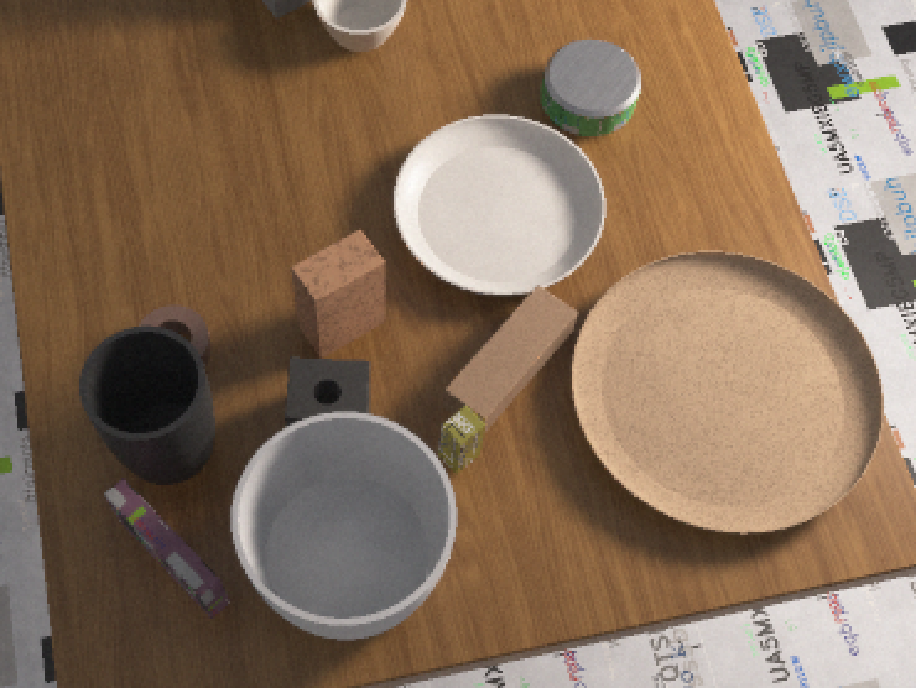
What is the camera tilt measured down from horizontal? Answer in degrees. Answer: 63 degrees
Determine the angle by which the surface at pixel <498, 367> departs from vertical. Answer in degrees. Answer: 90 degrees
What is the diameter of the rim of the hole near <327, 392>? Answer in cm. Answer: 2 centimeters
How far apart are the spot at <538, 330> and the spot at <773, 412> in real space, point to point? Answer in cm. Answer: 20 centimeters
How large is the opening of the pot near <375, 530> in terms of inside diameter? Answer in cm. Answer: 15 centimeters
